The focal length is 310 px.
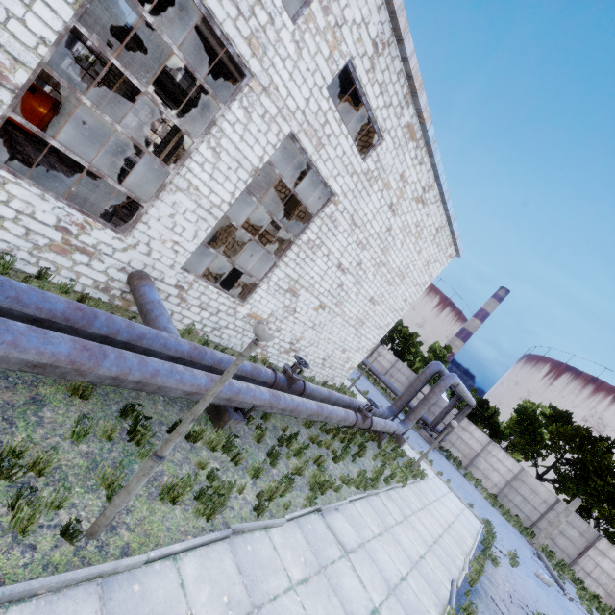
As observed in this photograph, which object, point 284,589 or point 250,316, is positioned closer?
point 284,589

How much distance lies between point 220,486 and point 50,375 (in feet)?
10.8

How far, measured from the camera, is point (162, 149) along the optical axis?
22875mm

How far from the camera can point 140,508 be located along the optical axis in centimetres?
442

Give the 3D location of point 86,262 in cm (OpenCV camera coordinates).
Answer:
(-548, -111, 761)

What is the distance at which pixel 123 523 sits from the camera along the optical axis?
4098mm

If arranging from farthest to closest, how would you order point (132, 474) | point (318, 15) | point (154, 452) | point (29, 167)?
point (29, 167) > point (318, 15) > point (132, 474) > point (154, 452)

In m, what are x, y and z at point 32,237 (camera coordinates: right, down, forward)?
(-6.04, -1.53, 6.75)

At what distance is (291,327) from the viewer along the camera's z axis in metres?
13.5

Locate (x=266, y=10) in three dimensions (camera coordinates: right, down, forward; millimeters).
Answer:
(-916, -6668, 6895)

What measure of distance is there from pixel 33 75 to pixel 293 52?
5515 millimetres

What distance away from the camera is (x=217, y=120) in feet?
25.2

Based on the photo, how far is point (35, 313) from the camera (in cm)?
451

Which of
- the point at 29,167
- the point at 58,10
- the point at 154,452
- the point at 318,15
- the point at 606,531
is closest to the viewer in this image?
the point at 154,452

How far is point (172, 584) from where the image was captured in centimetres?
391

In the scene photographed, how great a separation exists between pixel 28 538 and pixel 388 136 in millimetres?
12751

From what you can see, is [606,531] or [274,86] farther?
[606,531]

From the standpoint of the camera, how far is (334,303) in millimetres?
14391

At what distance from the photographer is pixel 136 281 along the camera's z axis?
316 inches

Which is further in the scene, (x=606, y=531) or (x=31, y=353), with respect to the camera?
(x=606, y=531)

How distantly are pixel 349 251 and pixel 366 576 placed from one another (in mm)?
10333

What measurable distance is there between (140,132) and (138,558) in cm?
4527

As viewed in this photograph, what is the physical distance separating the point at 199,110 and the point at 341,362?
812 inches
